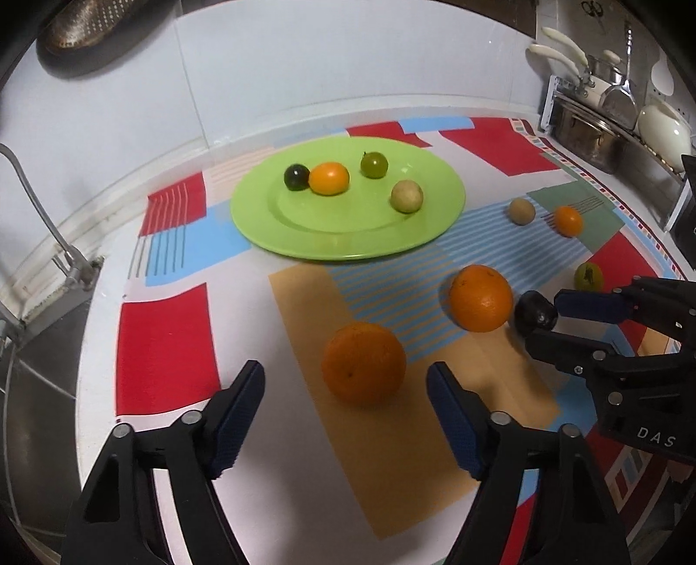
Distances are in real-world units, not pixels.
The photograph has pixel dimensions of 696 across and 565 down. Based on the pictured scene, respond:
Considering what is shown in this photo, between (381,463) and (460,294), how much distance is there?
9.7 cm

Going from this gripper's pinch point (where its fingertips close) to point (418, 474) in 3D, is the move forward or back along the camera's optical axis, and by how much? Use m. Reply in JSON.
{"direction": "back", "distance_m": 0.025}

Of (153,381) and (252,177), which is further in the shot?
(252,177)

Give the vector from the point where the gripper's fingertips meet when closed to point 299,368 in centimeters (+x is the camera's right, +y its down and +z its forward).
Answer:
(-2.5, 0.7, 1.5)

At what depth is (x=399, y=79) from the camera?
1.000 ft

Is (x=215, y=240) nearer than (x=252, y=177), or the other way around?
(x=215, y=240)

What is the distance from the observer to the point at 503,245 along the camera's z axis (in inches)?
7.63

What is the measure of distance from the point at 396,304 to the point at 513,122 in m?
0.530

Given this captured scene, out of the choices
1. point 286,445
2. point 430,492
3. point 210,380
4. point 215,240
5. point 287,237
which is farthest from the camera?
point 215,240

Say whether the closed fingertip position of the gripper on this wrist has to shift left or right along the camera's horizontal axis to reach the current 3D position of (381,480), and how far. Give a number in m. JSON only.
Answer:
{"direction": "right", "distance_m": 0.018}

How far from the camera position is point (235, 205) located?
0.722ft

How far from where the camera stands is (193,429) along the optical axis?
0.208ft

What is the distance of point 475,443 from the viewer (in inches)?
2.46

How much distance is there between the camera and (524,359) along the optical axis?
13.5 cm

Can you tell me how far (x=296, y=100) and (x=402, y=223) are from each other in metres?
0.251

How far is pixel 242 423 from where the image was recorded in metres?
0.082

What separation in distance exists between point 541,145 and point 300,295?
0.550 metres

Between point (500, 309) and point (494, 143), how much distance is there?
362 millimetres

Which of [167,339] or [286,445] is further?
[167,339]

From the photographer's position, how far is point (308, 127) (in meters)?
0.311

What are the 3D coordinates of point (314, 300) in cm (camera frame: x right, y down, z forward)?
(-2.0, 0.4, 17.3)

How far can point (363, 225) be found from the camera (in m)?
0.208

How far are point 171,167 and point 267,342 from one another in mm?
293

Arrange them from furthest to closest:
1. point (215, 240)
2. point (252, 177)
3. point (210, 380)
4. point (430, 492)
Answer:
point (252, 177)
point (215, 240)
point (210, 380)
point (430, 492)

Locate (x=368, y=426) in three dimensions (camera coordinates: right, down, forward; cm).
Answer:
(1.2, 6.7, 12.4)

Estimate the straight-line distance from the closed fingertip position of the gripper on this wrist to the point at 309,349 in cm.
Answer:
3.0

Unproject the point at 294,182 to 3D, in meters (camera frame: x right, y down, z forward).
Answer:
(-0.049, -0.108, 0.238)
